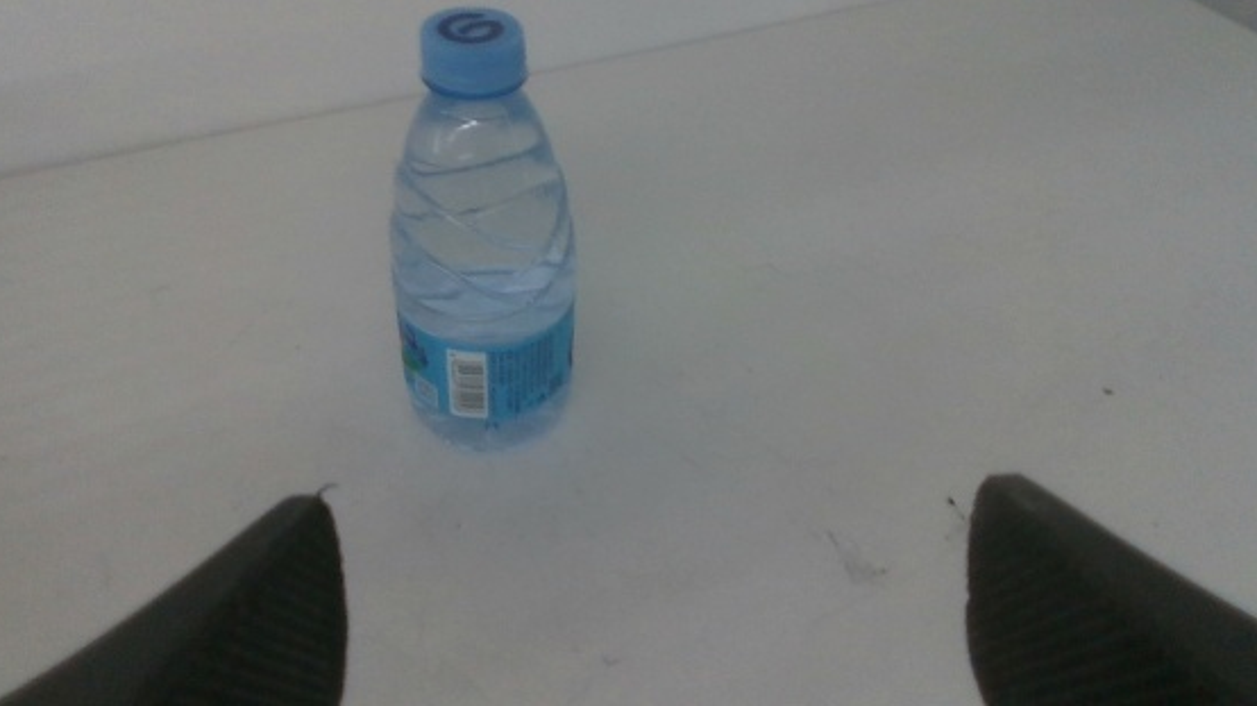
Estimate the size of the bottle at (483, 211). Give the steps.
Actual size ≈ 15.7 cm
Endpoints: (483, 10), (483, 448)
Size in the image = 448 − 10 = 438 px
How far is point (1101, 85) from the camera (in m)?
0.68
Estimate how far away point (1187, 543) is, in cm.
39.2
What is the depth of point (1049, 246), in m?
0.54
